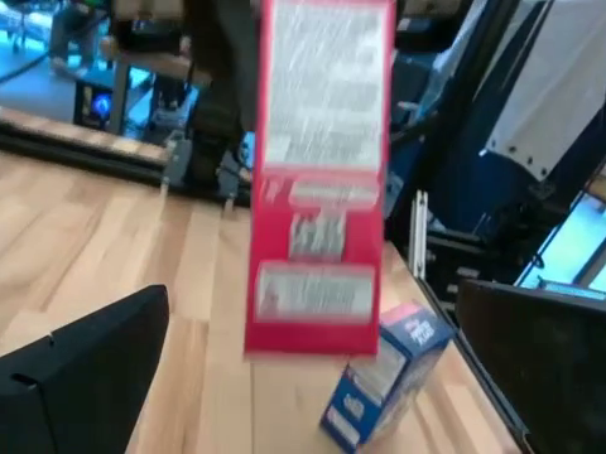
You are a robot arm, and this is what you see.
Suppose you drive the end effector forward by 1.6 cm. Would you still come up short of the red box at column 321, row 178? yes
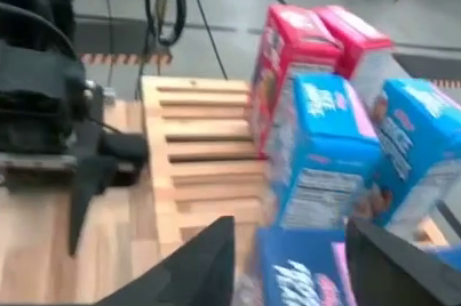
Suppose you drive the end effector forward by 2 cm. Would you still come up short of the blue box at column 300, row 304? no
